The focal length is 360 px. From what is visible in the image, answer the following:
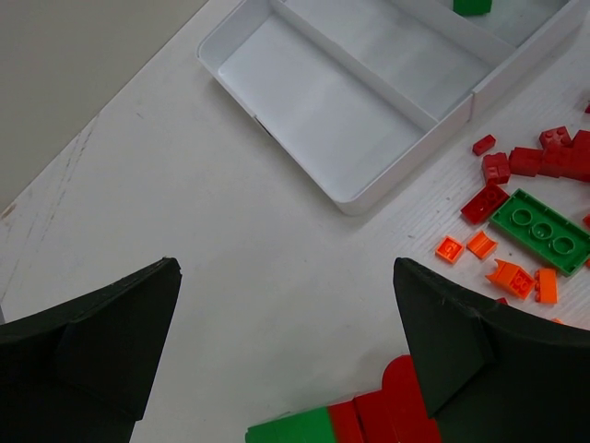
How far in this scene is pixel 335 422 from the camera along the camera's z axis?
0.230 m

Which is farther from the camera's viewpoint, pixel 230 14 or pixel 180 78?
pixel 180 78

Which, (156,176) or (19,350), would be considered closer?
(19,350)

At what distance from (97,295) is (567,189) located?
1.016 feet

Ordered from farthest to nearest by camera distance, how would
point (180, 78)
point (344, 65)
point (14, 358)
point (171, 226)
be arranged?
1. point (180, 78)
2. point (171, 226)
3. point (344, 65)
4. point (14, 358)

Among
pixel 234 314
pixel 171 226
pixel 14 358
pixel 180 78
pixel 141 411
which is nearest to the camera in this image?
pixel 14 358

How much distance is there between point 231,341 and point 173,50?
0.382m

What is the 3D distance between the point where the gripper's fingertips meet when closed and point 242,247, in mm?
207

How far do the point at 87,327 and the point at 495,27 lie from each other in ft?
1.252

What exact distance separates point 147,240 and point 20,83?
24.0 cm

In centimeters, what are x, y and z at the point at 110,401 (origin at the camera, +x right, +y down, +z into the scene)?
(-5.1, 4.8, 9.8)

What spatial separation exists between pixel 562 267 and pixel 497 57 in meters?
0.176

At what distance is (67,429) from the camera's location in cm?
8.1

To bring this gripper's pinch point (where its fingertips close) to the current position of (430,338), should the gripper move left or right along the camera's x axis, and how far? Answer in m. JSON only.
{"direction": "right", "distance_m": 0.046}

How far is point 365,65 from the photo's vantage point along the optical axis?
1.069 ft

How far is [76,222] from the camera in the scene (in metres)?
0.447

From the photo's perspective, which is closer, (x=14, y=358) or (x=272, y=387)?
(x=14, y=358)

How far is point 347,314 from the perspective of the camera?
29.8 cm

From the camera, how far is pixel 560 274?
0.828ft

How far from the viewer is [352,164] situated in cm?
33.1

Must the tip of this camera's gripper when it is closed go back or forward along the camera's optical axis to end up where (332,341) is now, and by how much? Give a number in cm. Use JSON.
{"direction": "forward", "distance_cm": 14.6}

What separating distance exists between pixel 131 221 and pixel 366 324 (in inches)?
11.39

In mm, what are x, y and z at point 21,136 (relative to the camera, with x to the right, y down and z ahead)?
(-351, -115, 453)

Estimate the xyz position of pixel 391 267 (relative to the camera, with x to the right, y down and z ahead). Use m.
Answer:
(0.077, 0.033, 0.296)

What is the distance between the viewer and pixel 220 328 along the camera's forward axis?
33.5cm

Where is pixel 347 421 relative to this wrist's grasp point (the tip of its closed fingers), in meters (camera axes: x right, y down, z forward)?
(0.037, 0.106, 0.076)

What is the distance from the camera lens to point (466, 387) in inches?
3.37
